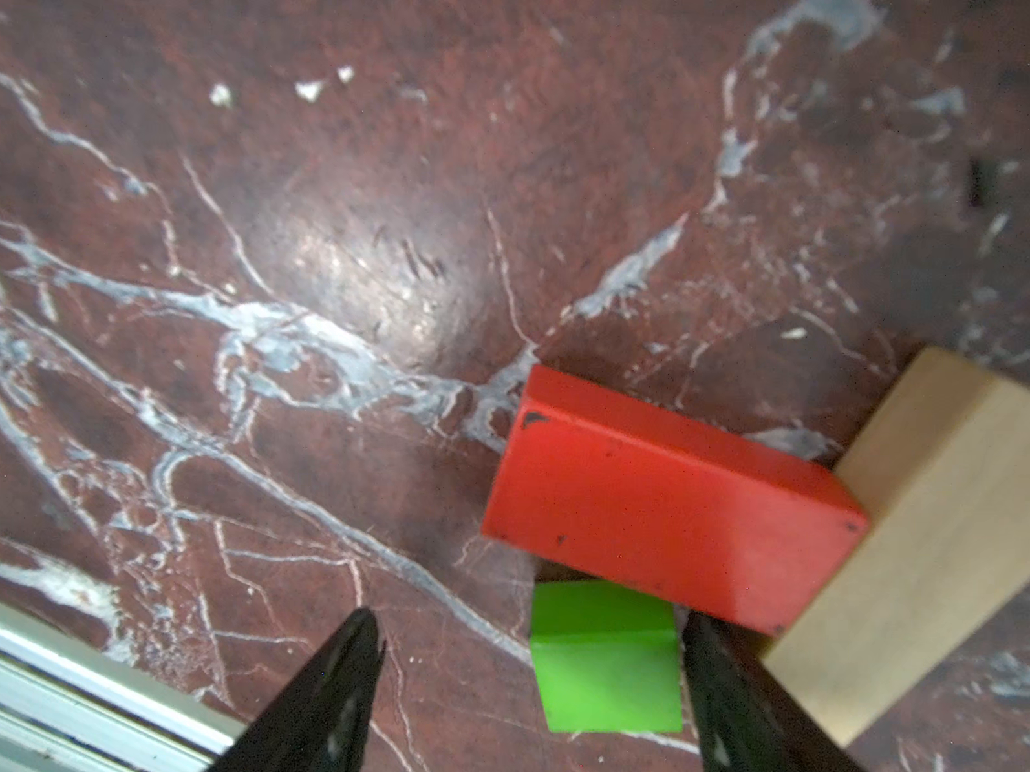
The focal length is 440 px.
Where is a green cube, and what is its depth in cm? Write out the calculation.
Pixel: (604, 657)
Edges: (532, 657), (680, 655)
Size in the image = sqrt((680 - 532)^2 + (657 - 655)^2) = 148 px
True size: about 3.1 cm
Depth = focal length * true size / size in the image = 440 * 3.1 / 148 = 9.2 cm
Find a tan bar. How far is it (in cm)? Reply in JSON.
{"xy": [966, 524], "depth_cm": 7.1}
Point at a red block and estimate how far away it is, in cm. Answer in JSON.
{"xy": [663, 496], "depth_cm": 7.5}
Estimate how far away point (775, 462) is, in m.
0.08
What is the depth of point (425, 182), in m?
0.07
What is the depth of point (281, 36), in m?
0.07
